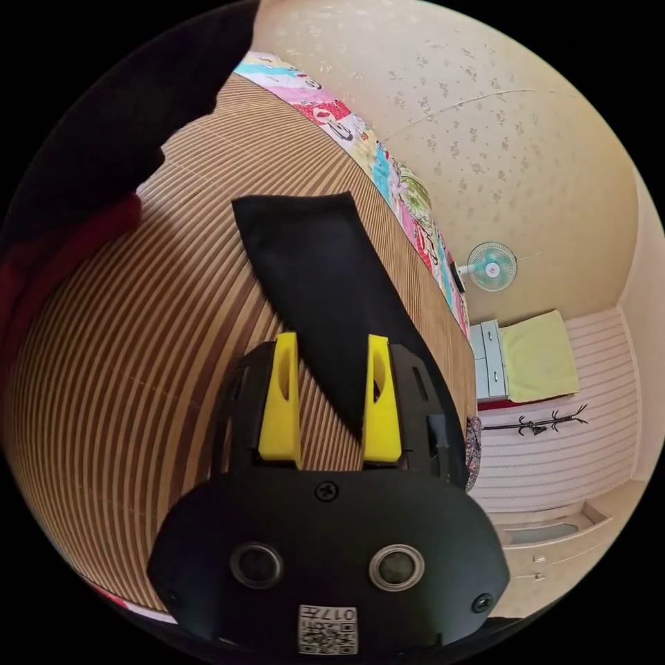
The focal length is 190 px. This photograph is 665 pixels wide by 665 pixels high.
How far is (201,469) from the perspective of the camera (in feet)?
0.40

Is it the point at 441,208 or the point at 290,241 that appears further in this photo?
the point at 441,208

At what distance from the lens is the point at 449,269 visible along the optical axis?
132.4 centimetres

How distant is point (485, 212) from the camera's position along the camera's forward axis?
1109 millimetres

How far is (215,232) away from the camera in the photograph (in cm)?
17.1

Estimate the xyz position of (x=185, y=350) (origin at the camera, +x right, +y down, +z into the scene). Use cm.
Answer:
(-12.7, 1.0, 13.8)

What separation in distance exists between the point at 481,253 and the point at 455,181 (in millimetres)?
600

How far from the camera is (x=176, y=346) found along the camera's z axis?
13.3cm

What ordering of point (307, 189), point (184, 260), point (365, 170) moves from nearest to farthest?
point (184, 260) → point (307, 189) → point (365, 170)

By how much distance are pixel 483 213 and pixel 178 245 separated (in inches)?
76.23

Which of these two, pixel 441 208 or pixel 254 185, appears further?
pixel 441 208

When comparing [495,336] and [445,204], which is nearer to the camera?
[445,204]

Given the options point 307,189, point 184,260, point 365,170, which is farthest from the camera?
point 365,170

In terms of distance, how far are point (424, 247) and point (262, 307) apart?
98.2 cm

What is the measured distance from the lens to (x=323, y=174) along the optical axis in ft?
1.11

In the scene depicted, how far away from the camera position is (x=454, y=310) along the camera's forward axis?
3.562 ft

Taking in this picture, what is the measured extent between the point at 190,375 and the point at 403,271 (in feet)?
1.94

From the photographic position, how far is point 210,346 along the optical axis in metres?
0.16

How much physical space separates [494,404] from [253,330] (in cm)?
308.2

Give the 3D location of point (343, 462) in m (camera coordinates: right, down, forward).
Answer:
(0.011, 0.170, 0.238)

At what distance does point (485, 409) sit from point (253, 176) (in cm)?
322.0

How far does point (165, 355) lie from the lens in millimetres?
125

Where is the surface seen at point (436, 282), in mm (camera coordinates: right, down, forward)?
(502, -276, 873)
